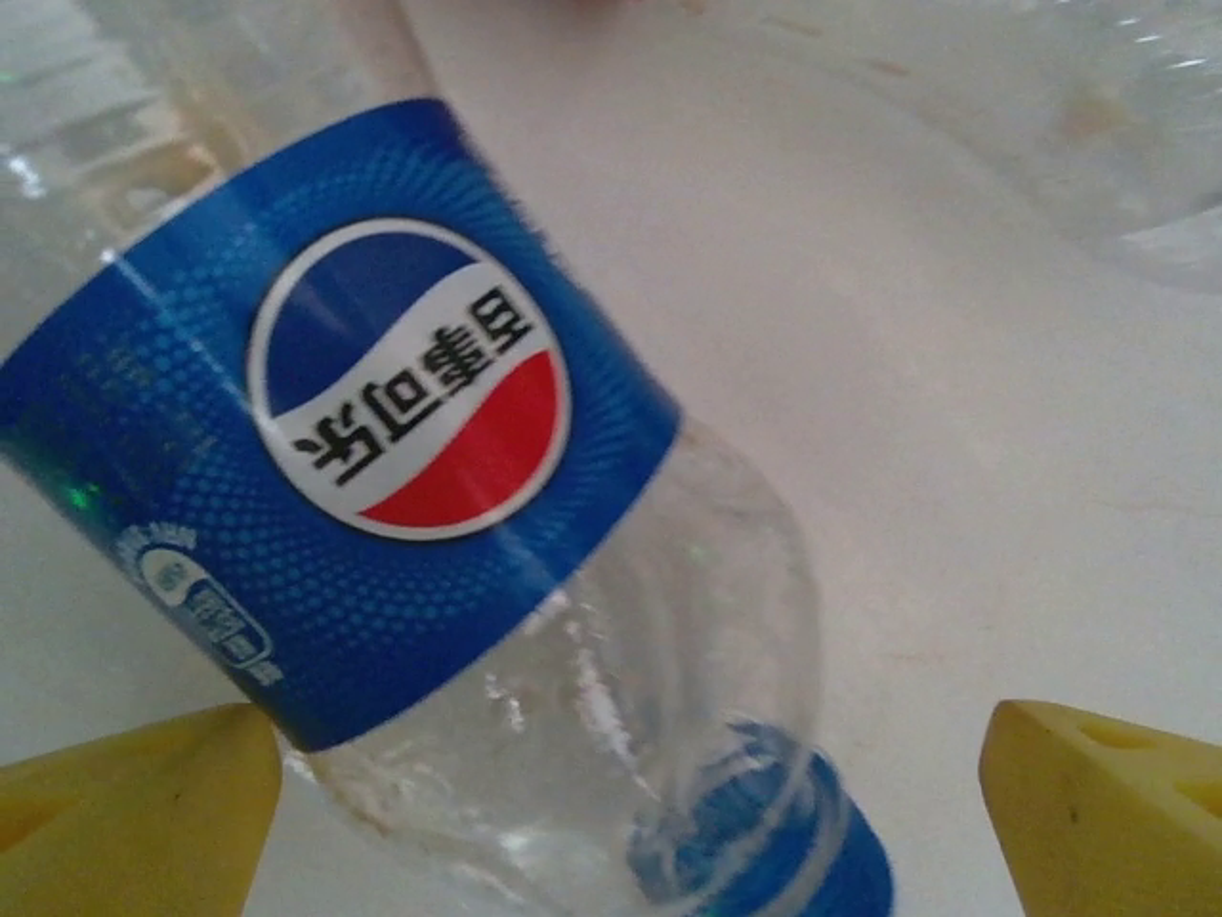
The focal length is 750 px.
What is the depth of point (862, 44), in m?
0.135
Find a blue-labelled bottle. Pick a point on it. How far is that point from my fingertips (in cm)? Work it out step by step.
Where the fingertips would meet: pixel (624, 737), depth ≈ 9.4 cm
Blue-labelled bottle: pixel (308, 381), depth ≈ 5.8 cm
Ahead = object depth − fingertip depth = 5.8 − 9.4 = -3.6 cm
Right of the fingertips ≈ -2.5 cm
Down from the fingertips ≈ -4.1 cm
Total distance = √(ahead² + right² + down²) = √((-3.6)² + (-2.5)² + (-4.1)²) = 6.0 cm
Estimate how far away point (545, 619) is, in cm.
7.0
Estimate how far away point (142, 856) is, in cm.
7.0
